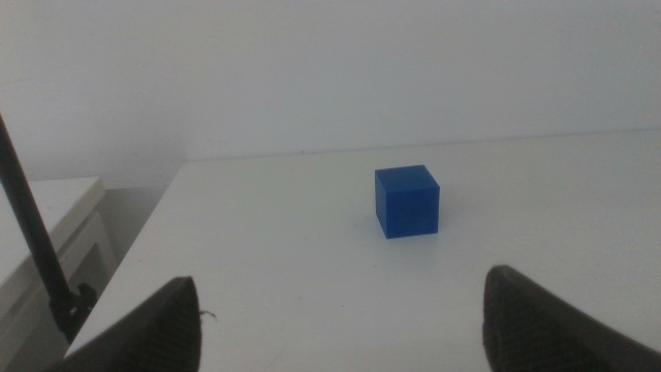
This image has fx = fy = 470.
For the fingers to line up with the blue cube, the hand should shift 67 mm right.
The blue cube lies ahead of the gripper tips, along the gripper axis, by 289 mm.
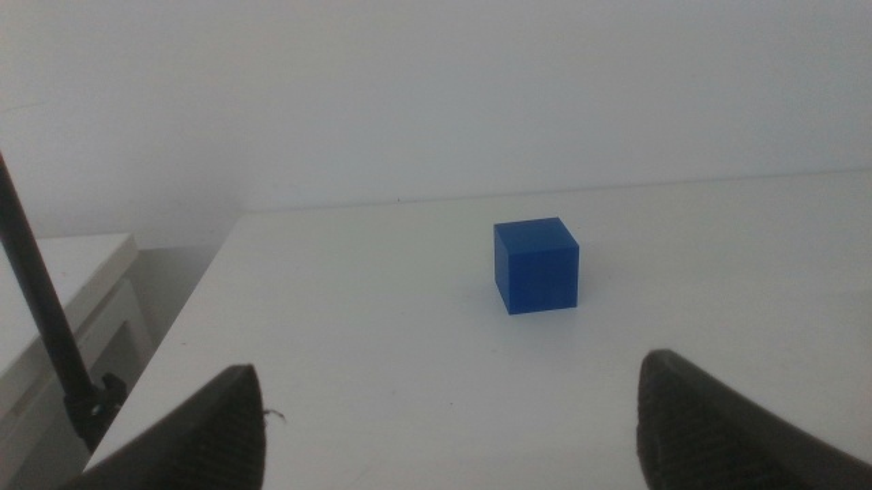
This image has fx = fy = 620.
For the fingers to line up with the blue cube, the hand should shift 64 mm right.
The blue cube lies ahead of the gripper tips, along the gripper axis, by 288 mm.
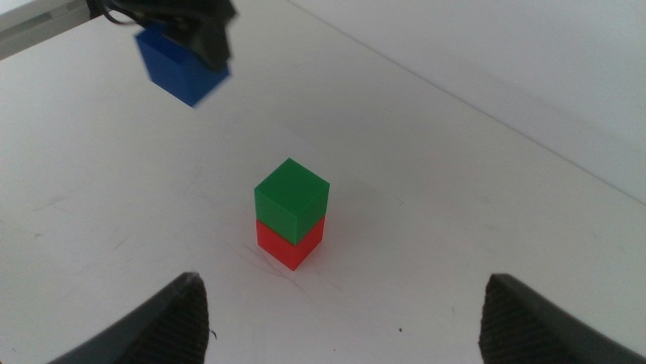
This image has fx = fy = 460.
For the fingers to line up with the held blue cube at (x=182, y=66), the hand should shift 107 mm left.
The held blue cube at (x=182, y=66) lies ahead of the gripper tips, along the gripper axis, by 234 mm.
